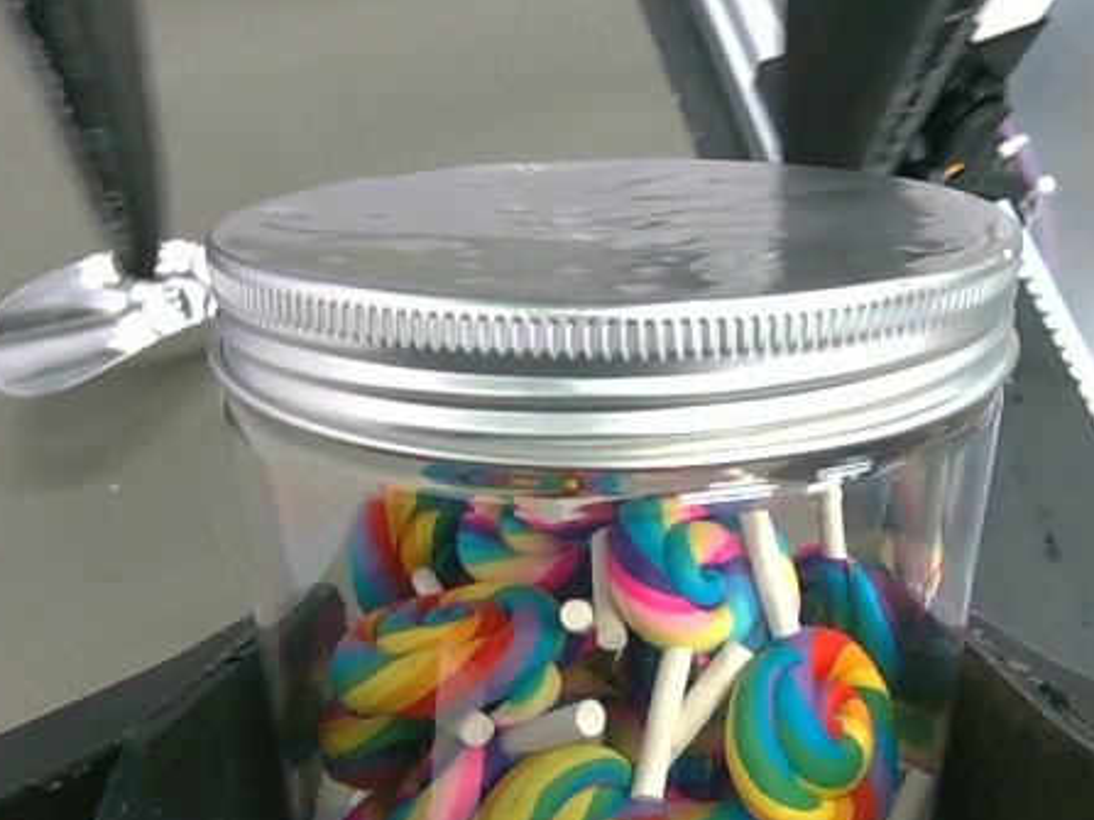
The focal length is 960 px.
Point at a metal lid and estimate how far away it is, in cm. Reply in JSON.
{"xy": [569, 314], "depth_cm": 6.5}
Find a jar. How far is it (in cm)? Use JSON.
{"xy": [617, 446], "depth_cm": 6.8}
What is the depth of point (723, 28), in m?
0.579
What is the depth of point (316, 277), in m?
0.073
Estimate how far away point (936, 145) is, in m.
0.426
